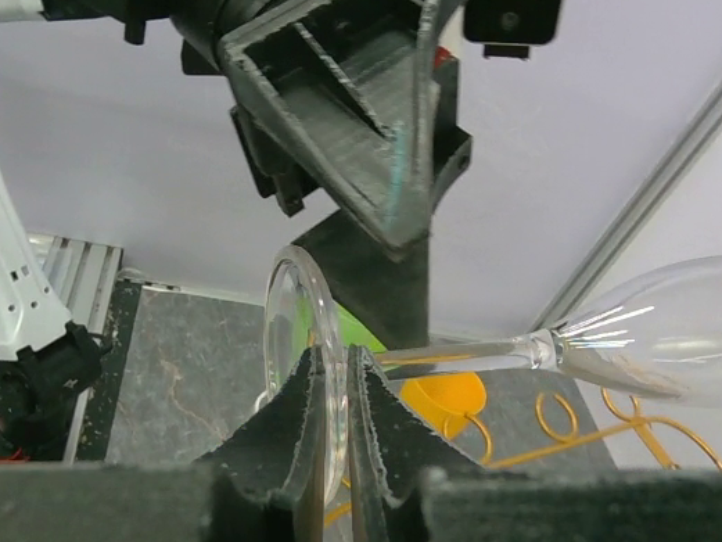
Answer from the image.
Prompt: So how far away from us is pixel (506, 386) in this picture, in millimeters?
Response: 929 mm

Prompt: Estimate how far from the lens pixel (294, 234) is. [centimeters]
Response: 87.8 cm

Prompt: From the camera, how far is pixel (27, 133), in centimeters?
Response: 72.6 cm

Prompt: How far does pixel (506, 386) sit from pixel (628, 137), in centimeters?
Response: 40.2 cm

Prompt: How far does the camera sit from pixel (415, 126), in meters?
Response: 0.180 m

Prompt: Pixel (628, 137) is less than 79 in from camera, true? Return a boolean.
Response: true

